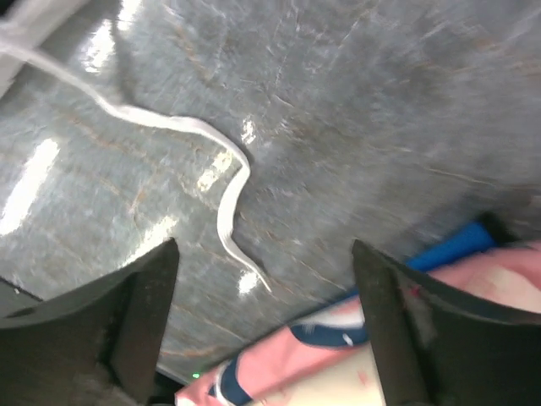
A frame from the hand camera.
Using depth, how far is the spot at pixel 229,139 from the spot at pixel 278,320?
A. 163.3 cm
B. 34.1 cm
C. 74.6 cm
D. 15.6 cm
D.
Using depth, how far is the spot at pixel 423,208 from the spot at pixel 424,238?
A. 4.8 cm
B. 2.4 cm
B.
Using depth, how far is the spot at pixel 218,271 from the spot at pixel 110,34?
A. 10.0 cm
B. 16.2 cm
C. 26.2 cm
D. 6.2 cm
B.
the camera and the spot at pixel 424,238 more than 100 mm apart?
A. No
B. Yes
B.
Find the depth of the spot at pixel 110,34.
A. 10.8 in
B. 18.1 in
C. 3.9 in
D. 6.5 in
D.
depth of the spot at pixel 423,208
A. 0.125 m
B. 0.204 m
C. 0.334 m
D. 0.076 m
B.
